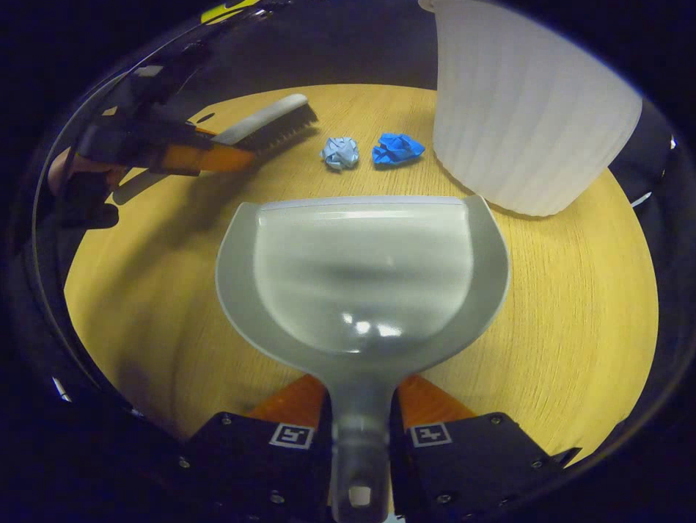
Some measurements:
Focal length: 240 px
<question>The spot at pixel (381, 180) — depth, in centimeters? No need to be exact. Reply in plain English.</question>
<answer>Seen from the camera, the spot at pixel (381, 180) lies at a depth of 22 cm.</answer>
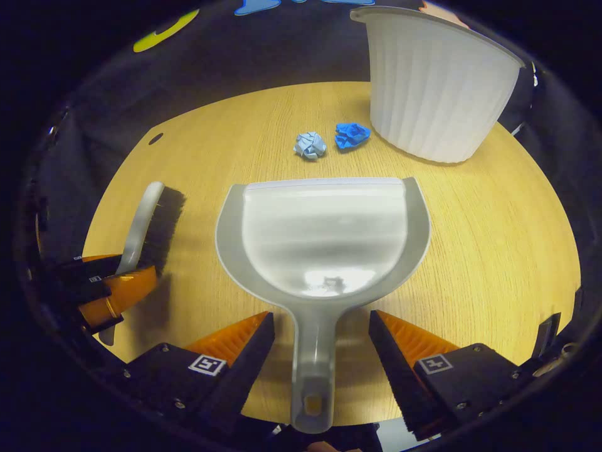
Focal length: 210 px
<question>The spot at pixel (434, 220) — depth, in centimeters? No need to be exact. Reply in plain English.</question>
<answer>Seen from the camera, the spot at pixel (434, 220) lies at a depth of 19 cm.</answer>
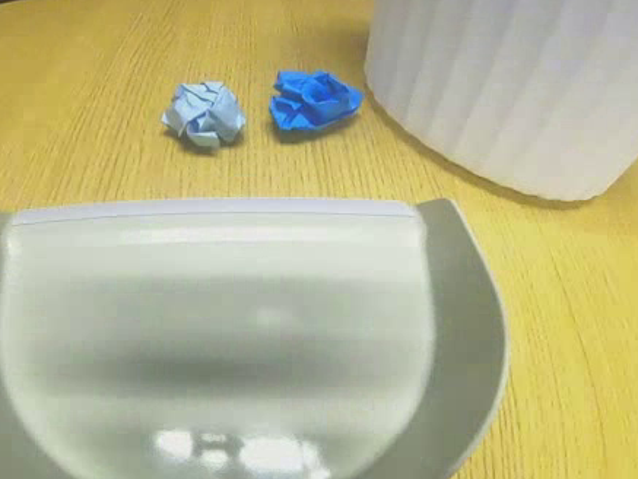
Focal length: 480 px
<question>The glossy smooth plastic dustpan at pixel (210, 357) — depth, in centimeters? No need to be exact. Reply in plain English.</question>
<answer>Seen from the camera, the glossy smooth plastic dustpan at pixel (210, 357) lies at a depth of 16 cm.</answer>
